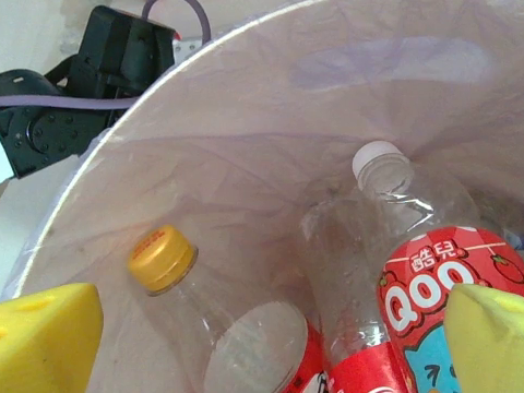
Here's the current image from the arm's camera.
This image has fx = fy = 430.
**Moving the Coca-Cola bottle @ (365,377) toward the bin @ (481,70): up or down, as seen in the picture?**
Up

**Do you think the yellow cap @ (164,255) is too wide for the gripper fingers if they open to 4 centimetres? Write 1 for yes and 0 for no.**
0

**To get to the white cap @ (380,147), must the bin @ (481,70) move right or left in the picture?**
Left

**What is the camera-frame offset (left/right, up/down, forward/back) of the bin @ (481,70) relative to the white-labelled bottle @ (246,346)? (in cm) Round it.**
10 centimetres right, then 13 centimetres up, then 5 centimetres back

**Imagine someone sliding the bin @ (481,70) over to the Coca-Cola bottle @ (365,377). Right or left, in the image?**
Left

